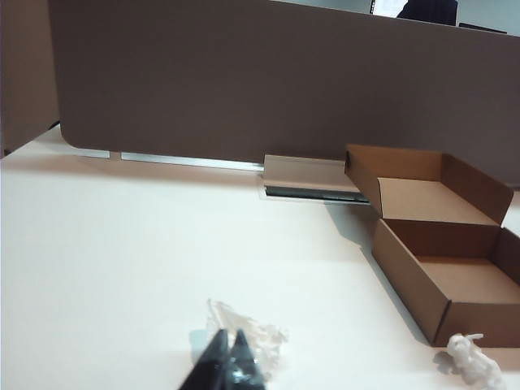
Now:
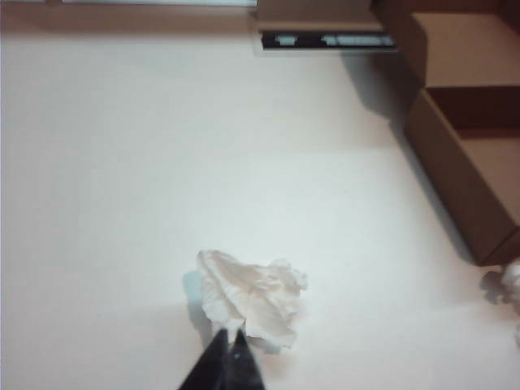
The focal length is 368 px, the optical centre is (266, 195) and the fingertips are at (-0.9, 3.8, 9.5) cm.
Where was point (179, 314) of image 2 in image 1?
[184, 357]
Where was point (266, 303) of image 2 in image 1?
[255, 345]
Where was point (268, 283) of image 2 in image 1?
[258, 332]
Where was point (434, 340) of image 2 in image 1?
out of view
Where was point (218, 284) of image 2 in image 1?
[219, 325]
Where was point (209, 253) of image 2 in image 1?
[214, 302]
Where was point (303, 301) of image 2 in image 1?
[284, 357]
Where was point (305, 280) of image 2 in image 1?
[287, 333]
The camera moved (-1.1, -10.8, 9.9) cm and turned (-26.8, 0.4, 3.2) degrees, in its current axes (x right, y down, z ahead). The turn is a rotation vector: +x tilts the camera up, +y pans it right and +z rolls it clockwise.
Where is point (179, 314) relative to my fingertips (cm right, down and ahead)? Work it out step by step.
Match in image 1: (184, 357)
Lens distortion: small
With the camera's turn undone = (184, 357) rotated by (26.8, -0.4, -3.2) degrees = (192, 180)
Disparity in y = 180 - 314 = -134 px
Pixels from centre = 180 - 195 = -15 px
Depth = (focal length · move down - pixels from centre · move ahead) / disparity = (368 · (-10.8) - (-15) · 9.9) / (-134) = (-3974.4 - (-148.5)) / (-134) = -3825.9 / (-134) = 28.6 cm
Right of the camera = (x - centre x) · depth / focal length = (179 - 266) · 28.6 / 368 = -6.8 cm
Down from the camera = (y - centre y) · depth / focal length = (314 - 195) · 28.6 / 368 = 9.2 cm
From the fingertips = (right, down, depth) - fingertips = (-6.8, 9.2, 28.6) - (-0.9, 3.8, 9.5) = (-5.9, 5.4, 19.1) cm
Would closing now pinch that exact spot? no
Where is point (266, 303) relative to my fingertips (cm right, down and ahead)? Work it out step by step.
Match in image 1: (255, 345)
Lens distortion: small
With the camera's turn undone = (255, 345) rotated by (26.8, -0.4, -3.2) degrees = (256, 166)
Disparity in y = 166 - 303 = -137 px
Pixels from centre = 166 - 195 = -29 px
Depth = (focal length · move down - pixels from centre · move ahead) / disparity = (368 · (-10.8) - (-29) · 9.9) / (-137) = (-3974.4 - (-287.1)) / (-137) = -3687.3 / (-137) = 26.9 cm
Right of the camera = (x - centre x) · depth / focal length = (266 - 266) · 26.9 / 368 = 0.0 cm
Down from the camera = (y - centre y) · depth / focal length = (303 - 195) · 26.9 / 368 = 7.9 cm
From the fingertips = (right, down, depth) - fingertips = (0.0, 7.9, 26.9) - (-0.9, 3.8, 9.5) = (0.9, 4.1, 17.4) cm
Would closing now pinch that exact spot? no
